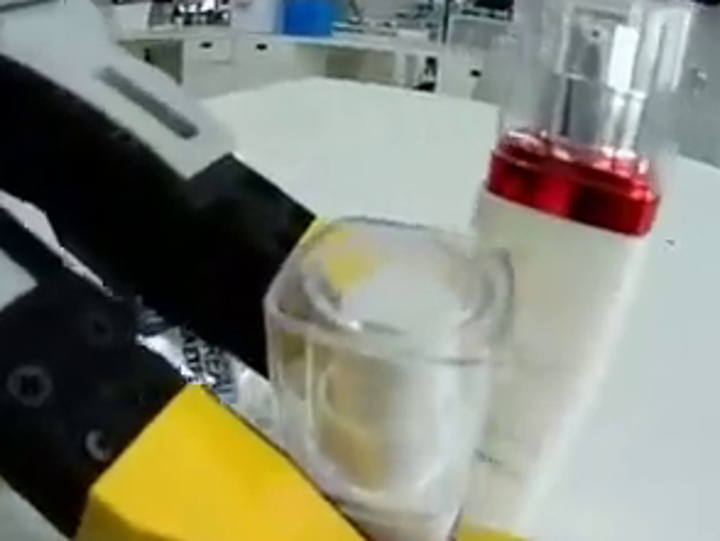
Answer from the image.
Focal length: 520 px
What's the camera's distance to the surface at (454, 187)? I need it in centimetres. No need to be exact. 47 centimetres.
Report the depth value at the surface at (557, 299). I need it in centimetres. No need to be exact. 10 centimetres.
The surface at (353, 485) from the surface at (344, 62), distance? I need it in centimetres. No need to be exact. 315 centimetres.
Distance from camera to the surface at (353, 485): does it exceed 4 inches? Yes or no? No.
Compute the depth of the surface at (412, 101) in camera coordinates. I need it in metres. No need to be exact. 0.88 metres.
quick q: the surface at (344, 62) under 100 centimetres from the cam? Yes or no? No.
